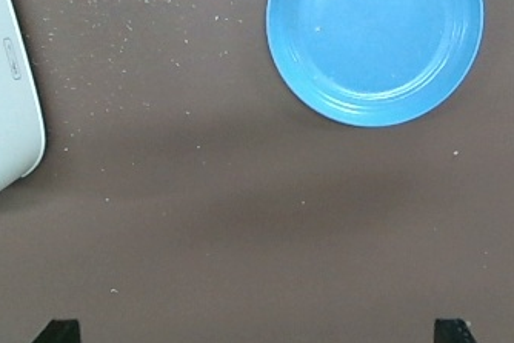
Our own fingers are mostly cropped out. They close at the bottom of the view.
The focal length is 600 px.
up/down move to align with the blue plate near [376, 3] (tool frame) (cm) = 12.3 up
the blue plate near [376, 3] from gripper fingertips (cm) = 42.8
